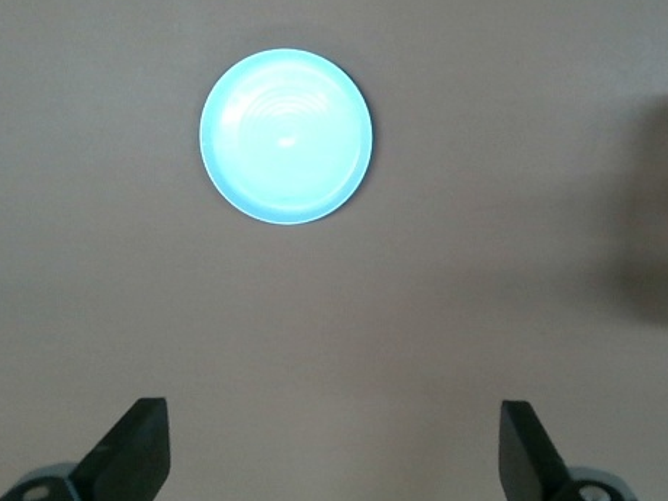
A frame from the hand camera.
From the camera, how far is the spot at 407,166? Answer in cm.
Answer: Roughly 60.5 centimetres.
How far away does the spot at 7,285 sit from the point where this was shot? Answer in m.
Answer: Around 0.680 metres.
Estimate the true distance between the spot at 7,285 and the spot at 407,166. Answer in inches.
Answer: Best guess: 19.1 inches.
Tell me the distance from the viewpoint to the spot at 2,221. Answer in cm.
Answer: That's 66.6 centimetres.
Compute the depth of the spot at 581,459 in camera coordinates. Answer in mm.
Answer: I'd say 652 millimetres.
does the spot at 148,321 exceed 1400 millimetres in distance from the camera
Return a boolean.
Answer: false
